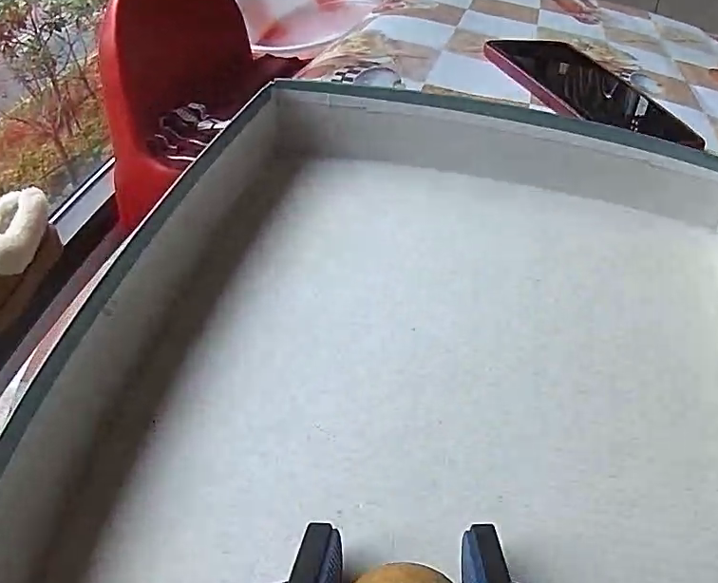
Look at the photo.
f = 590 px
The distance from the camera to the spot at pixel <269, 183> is 9.8 in.
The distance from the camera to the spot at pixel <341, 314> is 7.5 in.
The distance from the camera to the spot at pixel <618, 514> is 5.3 in.
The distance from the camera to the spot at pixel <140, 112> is 32.0 in.
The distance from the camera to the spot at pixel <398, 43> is 15.6 in.
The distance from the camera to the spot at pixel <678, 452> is 5.8 in.
